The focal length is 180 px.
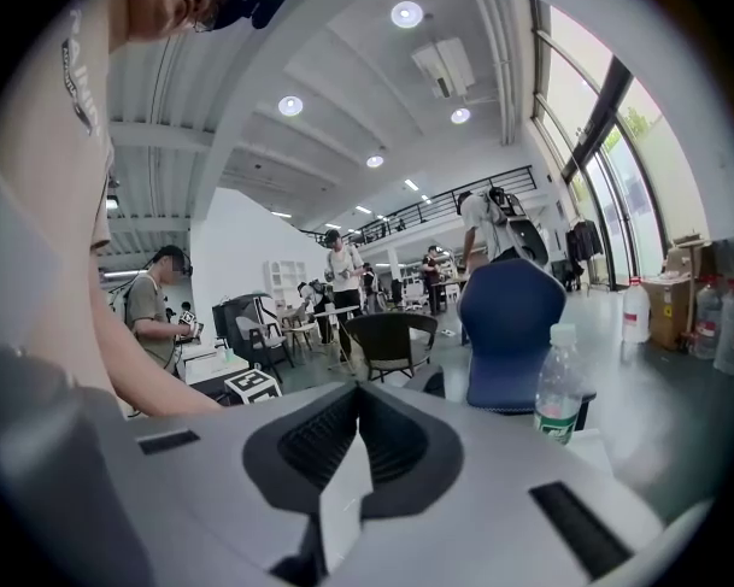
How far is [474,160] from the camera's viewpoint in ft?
15.52

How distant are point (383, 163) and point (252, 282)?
21.539ft

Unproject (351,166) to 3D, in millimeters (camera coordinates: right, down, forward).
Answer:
(-632, -5288, 6655)

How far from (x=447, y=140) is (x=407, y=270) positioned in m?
5.14

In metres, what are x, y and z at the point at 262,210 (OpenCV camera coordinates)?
(-2.590, -2.065, 3.881)

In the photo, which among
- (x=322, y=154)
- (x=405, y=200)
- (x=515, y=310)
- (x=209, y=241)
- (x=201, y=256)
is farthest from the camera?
(x=405, y=200)

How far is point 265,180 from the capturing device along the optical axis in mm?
5894

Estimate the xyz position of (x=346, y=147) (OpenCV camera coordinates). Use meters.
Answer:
(-0.727, -5.364, 5.585)

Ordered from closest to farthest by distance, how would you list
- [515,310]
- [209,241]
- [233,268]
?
[515,310], [209,241], [233,268]

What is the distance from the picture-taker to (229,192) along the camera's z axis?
319.9cm

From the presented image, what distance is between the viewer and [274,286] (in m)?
3.72

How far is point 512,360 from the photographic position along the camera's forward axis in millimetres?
584

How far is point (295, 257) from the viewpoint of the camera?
445.3cm

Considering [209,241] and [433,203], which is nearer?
[209,241]

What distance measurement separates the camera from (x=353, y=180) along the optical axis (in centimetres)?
709.6

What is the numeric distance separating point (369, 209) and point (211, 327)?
7.99 meters

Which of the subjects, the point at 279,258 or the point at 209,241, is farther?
the point at 279,258

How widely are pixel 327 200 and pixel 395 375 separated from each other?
837.4 cm

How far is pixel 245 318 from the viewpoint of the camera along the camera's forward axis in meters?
2.01

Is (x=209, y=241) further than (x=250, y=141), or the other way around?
(x=250, y=141)

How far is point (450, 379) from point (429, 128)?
24.198ft

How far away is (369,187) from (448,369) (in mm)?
7395

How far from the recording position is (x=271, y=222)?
4.06 meters
